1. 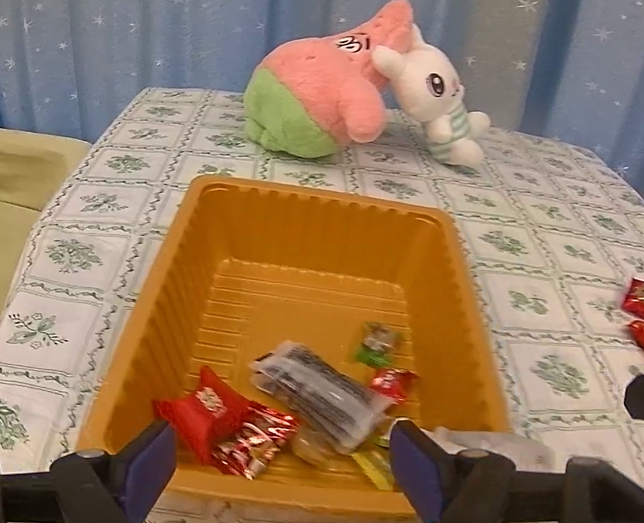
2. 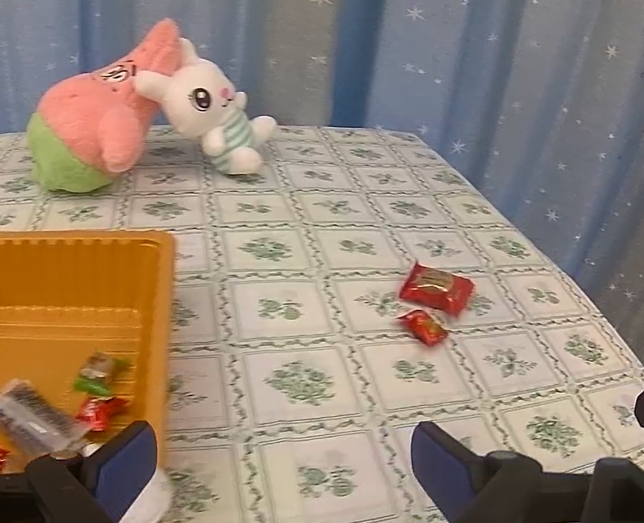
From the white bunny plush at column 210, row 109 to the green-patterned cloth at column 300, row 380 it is thirty-six centimetres.
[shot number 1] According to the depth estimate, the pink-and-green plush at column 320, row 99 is fifty-four centimetres from the camera.
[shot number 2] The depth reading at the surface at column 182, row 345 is forty-one centimetres.
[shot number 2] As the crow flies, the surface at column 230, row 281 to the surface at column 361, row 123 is fifty-eight centimetres.
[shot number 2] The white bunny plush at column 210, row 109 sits fifty-nine centimetres from the camera.
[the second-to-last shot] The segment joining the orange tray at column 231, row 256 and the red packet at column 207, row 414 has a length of eighteen centimetres.
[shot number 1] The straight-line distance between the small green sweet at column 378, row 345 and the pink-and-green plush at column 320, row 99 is thirty centimetres.
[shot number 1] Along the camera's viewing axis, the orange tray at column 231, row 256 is forty-three centimetres out.
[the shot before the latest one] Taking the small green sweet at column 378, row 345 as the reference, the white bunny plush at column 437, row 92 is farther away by twenty-three centimetres.
